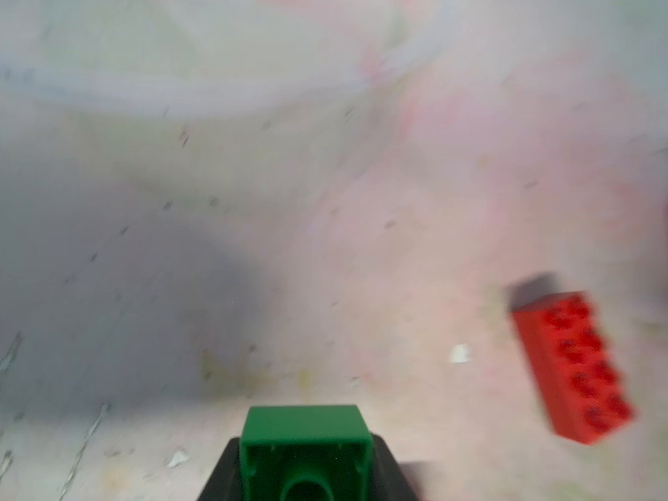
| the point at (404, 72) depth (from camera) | 196 millimeters |
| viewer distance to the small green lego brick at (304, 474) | 75 millimeters |
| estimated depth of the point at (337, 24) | 189 millimeters |
